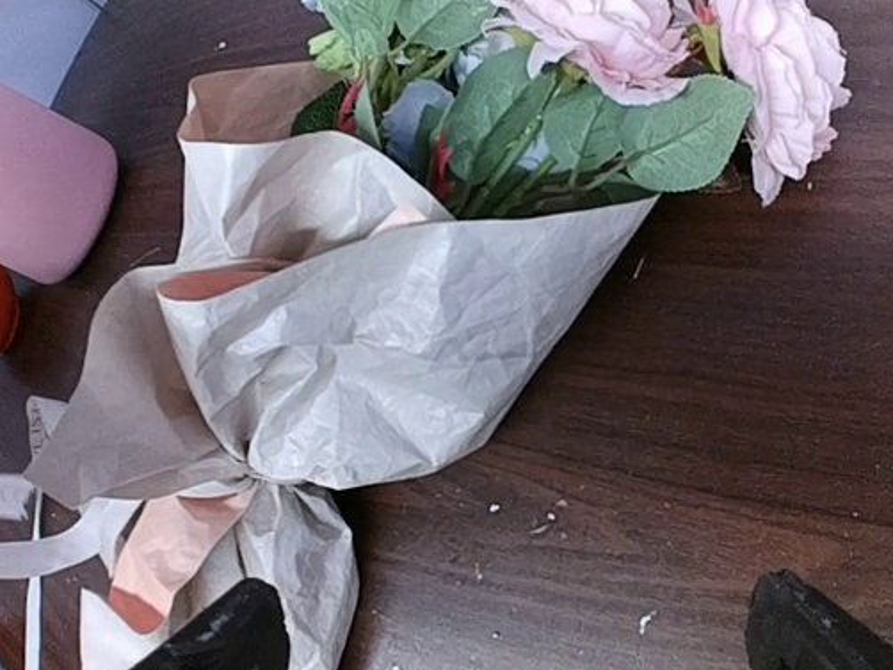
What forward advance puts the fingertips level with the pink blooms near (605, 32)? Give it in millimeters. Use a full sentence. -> Along where the gripper points, the separation between its tips and the pink blooms near (605, 32) is 121 mm.
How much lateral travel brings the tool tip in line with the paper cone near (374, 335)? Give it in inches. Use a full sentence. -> To line the gripper up with the paper cone near (374, 335), it needs to move 1.5 in left.
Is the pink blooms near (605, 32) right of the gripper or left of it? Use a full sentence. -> Compared with the jaws, the pink blooms near (605, 32) is off to the right.
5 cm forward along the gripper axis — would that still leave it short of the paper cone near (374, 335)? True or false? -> true
